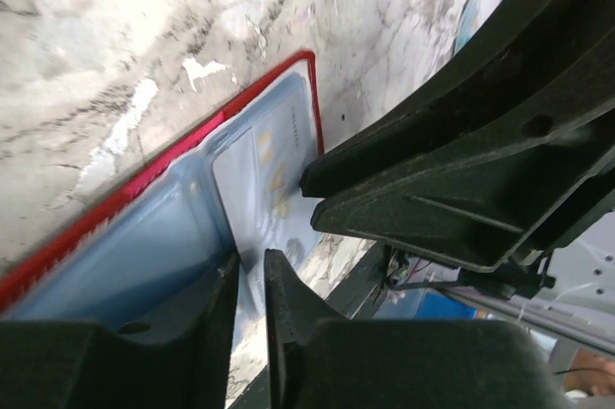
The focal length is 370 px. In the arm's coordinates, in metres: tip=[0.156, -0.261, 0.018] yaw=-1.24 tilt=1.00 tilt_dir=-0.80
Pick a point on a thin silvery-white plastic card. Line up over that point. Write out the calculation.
Thin silvery-white plastic card: pixel (259, 166)
Going straight down, the gripper lands at: (231, 248)
Offset right in the picture ≈ 0.015 m
Offset up in the picture ≈ 0.032 m
Picture right, in the arm's axes = (cos(yaw), sin(yaw)) = (cos(-1.24), sin(-1.24)) = (0.325, -0.946)
Picture up, in the arm's axes = (-sin(yaw), cos(yaw)) = (0.946, 0.325)
Move = offset right × picture right + offset up × picture up = 0.015 × (0.325, -0.946) + 0.032 × (0.946, 0.325) = (0.035, -0.004) m
New position = tip + move = (0.156, -0.261) + (0.035, -0.004) = (0.191, -0.265) m
Distance to move = √(0.035² + (-0.004)²) = 0.035 m
Lined up before the move (within 0.02 m)? 0.035 ≥ 0.02, so no
